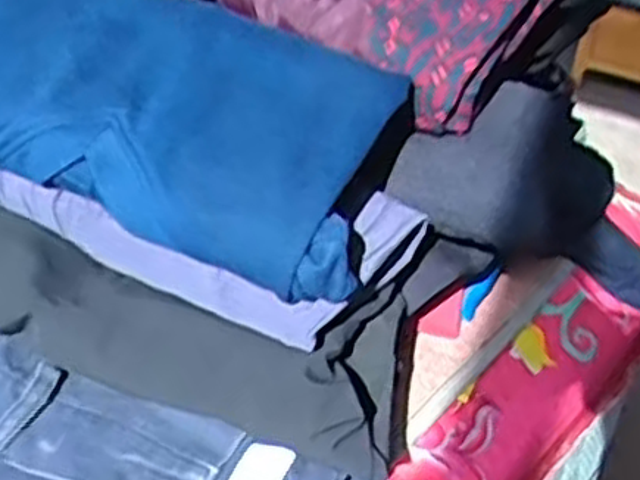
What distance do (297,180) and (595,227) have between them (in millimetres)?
349

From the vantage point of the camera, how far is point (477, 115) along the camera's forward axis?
0.554 metres

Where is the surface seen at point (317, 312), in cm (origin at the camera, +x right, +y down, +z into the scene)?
(-0.1, 3.3, 44.3)

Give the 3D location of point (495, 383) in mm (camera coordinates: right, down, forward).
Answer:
(105, 86, 582)

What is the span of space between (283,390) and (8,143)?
0.175 metres

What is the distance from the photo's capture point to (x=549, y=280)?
687 mm

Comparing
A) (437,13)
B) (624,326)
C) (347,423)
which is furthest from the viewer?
(624,326)

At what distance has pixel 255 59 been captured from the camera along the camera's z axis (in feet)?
1.620

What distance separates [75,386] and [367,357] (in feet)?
0.470

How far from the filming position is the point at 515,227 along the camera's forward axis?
20.65 inches

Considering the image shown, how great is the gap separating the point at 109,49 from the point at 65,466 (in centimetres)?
20.3

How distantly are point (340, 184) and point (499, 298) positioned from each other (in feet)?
0.818

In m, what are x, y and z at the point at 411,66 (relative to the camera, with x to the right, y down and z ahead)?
(0.049, -0.092, 0.517)

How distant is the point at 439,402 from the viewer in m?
0.549

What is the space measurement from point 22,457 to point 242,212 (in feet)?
0.473

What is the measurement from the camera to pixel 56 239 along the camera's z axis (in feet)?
1.570

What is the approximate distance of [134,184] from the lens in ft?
1.429

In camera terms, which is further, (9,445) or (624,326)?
(624,326)

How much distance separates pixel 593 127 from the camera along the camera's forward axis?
2.213 m

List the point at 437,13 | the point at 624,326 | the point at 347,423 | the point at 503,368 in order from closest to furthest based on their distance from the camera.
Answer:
the point at 347,423 → the point at 437,13 → the point at 503,368 → the point at 624,326

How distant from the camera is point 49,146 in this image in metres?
0.449

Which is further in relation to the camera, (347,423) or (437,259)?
(437,259)
